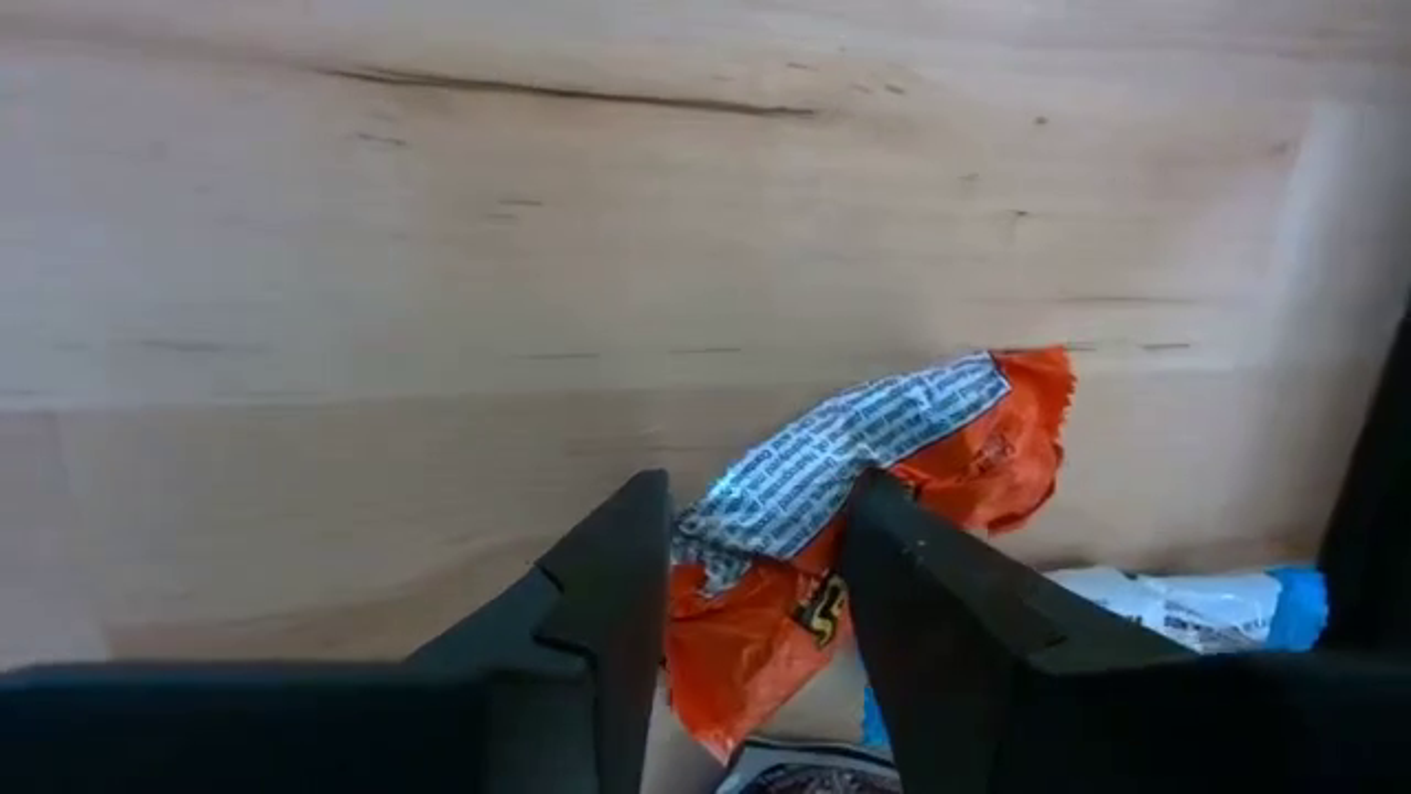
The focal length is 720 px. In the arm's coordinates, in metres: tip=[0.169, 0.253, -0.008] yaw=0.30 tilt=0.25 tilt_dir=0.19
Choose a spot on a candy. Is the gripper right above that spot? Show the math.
Candy: pixel (949, 468)
Where the gripper would land: (771, 514)
Offset right in the image ~ 0.021 m
Offset up in the image ~ 0.011 m
Image right, in the arm's axes = (cos(yaw), sin(yaw)) = (cos(0.30), sin(0.30)) = (0.955, 0.296)
Image up, in the arm's axes = (-sin(yaw), cos(yaw)) = (-0.296, 0.955)
Move = offset right * image right + offset up * image up = 0.021 * (0.955, 0.296) + 0.011 * (-0.296, 0.955) = (0.017, 0.017) m
New position = tip + move = (0.169, 0.253) + (0.017, 0.017) = (0.186, 0.270) m
Length of the move = sqrt(0.017**2 + 0.017**2) = 0.024 m
Lined up (within 0.02 m)? 0.024 >= 0.02, so no
